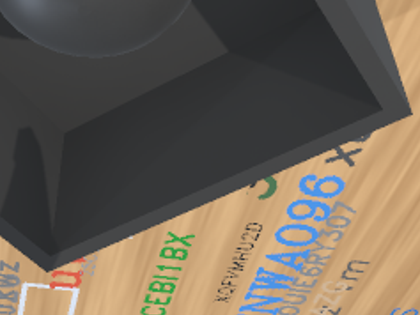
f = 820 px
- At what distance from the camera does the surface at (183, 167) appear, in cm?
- Approx. 28.7 cm
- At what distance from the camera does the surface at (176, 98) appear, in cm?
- Approx. 31.4 cm
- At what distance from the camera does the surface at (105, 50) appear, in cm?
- Approx. 23.4 cm
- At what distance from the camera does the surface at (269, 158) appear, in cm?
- Approx. 26.6 cm
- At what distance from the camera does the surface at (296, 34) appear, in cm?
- Approx. 29.8 cm
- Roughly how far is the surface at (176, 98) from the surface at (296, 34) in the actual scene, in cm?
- Approx. 5.2 cm
